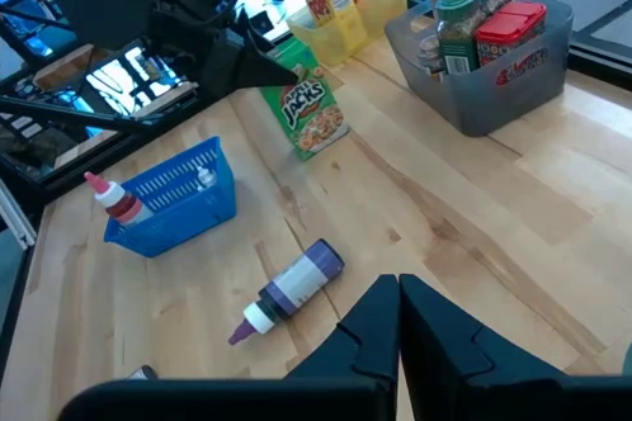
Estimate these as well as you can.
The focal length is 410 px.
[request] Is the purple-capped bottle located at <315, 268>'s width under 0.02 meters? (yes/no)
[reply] no
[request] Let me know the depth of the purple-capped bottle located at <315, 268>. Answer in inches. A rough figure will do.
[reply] roughly 14 inches
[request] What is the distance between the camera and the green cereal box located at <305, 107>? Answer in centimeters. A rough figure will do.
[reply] roughly 48 centimeters
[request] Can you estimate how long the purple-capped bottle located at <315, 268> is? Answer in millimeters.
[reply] roughly 121 millimeters
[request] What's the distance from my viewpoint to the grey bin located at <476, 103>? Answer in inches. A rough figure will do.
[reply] roughly 16 inches
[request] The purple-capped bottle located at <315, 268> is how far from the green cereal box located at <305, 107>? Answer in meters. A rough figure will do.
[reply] roughly 0.22 meters
